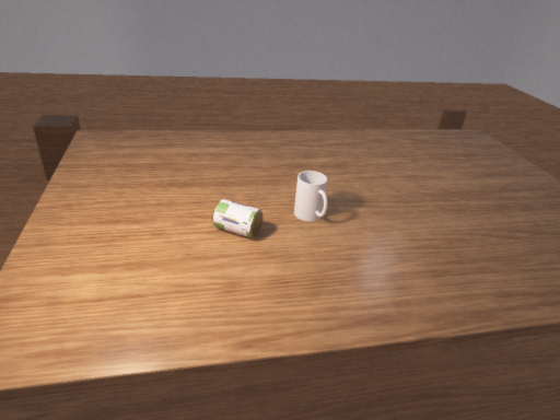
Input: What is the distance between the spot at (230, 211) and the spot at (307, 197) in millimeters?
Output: 212
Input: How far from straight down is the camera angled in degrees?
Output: 58
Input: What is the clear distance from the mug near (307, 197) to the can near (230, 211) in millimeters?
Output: 114
